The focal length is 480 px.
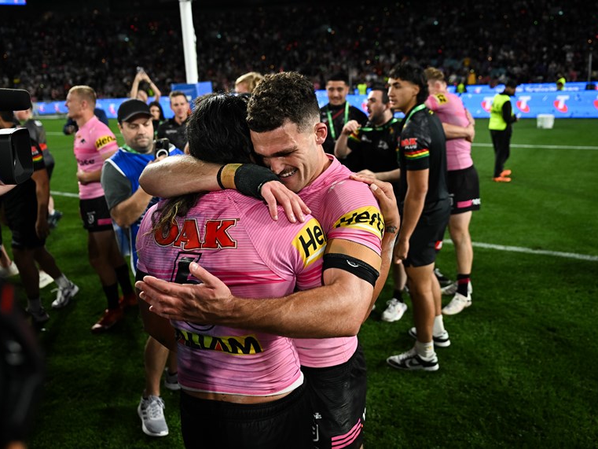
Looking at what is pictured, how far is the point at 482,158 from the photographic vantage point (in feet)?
37.4

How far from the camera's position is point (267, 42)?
117ft

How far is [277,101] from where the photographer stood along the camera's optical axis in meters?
1.69

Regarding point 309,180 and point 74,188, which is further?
point 74,188

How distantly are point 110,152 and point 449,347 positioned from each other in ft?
11.7

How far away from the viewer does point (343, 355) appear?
1.96 m

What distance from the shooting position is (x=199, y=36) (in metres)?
37.3

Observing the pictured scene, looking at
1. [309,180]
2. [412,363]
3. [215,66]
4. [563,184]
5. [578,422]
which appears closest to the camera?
[309,180]

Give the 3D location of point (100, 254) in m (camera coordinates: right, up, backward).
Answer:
(-1.88, -0.28, -4.58)

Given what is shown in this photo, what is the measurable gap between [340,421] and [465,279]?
2.83 meters

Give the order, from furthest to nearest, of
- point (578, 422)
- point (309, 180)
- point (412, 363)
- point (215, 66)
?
point (215, 66), point (412, 363), point (578, 422), point (309, 180)

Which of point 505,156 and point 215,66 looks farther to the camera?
point 215,66

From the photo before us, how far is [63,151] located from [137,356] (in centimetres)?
1309

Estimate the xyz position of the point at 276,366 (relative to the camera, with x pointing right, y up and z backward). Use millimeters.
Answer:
(-72, -450, -1519)

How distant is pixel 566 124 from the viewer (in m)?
15.7

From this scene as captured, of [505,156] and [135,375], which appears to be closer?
[135,375]

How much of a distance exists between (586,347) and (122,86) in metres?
35.4

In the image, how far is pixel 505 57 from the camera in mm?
27036

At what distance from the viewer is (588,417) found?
9.65ft

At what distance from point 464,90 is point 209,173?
21.7 metres

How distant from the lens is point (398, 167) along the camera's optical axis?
14.4 ft

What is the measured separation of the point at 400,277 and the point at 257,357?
3190 millimetres

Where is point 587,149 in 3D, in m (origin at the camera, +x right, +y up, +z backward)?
(6.91, 1.79, -11.33)
